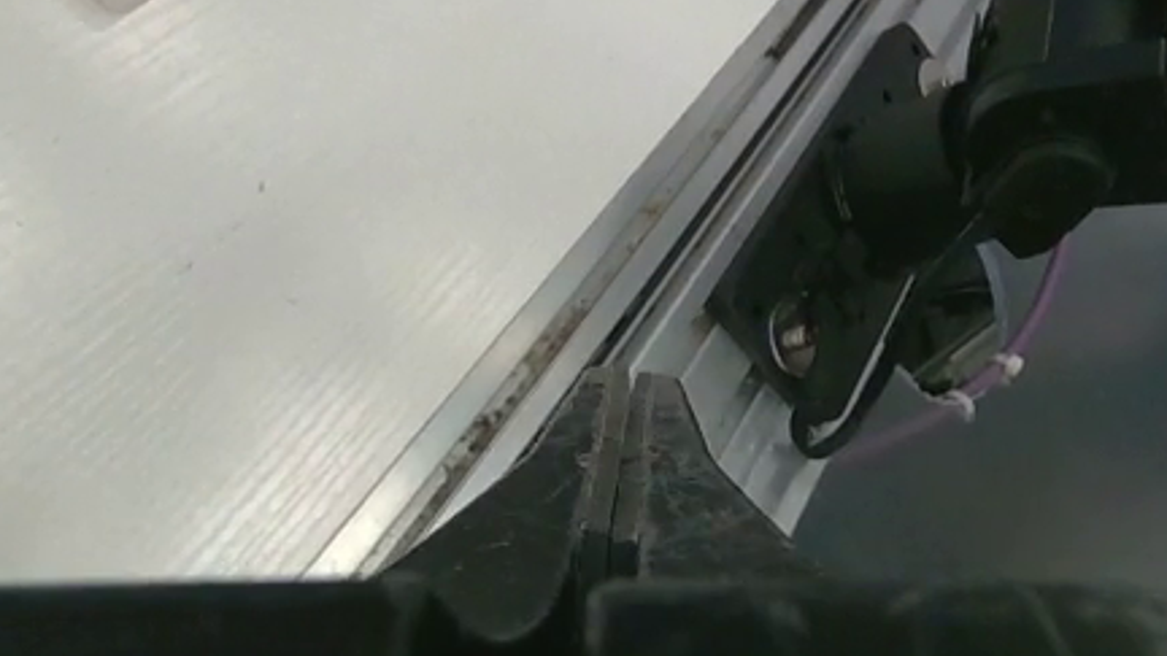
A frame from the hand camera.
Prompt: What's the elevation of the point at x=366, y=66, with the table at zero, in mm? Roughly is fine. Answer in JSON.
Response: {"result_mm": 0}

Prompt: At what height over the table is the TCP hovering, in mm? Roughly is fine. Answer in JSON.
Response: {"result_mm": 156}

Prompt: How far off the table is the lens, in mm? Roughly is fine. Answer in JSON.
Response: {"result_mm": 274}

